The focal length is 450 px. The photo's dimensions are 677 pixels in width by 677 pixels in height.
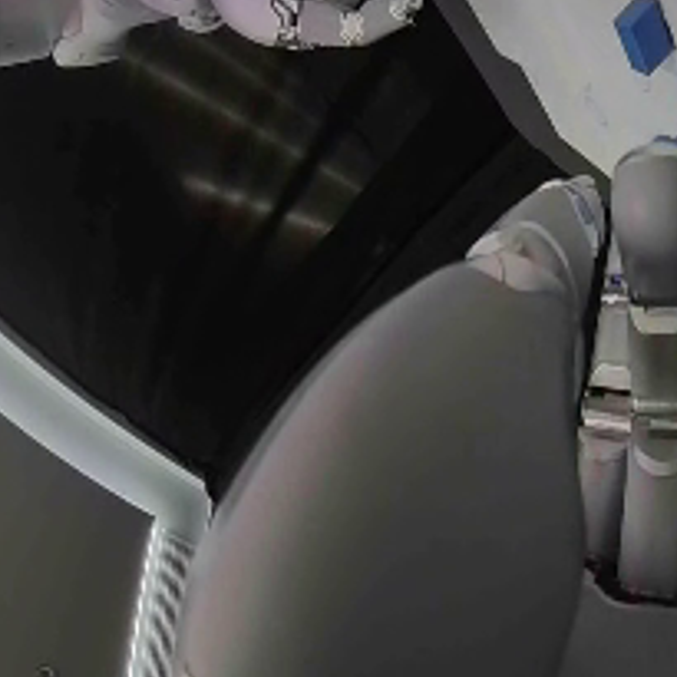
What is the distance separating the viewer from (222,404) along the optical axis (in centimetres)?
133.5

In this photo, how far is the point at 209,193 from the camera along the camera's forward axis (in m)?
0.94

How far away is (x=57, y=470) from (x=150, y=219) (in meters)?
0.70

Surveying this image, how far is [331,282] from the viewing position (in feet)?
3.37

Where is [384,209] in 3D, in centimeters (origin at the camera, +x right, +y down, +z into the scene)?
(9.0, -21.3, 90.5)

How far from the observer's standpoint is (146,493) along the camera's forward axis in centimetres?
135.6

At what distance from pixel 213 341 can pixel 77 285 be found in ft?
1.35

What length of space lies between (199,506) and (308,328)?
26.18 inches

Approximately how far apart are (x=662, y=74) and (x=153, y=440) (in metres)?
1.58

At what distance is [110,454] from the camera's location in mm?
1364

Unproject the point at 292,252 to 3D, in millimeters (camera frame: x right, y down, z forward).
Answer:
(-105, -151, 996)

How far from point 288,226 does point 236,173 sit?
0.469ft

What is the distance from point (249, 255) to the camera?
40.07 inches

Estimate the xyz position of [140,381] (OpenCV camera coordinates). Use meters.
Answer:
(-0.613, 0.106, 1.347)

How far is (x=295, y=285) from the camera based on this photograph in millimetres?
1048

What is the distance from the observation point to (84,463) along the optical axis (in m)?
1.30

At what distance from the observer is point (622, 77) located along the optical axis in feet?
0.65

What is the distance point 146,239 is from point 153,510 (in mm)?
680
